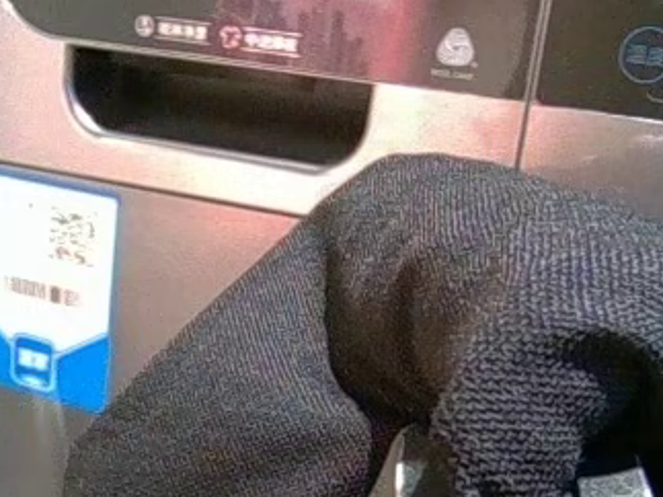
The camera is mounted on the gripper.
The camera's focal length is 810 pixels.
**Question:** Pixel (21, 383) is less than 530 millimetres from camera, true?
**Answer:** yep

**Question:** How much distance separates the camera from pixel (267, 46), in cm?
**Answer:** 25.5 centimetres

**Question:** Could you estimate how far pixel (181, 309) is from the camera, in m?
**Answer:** 0.265 metres

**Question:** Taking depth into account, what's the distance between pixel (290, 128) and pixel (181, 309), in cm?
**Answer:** 6.7 centimetres

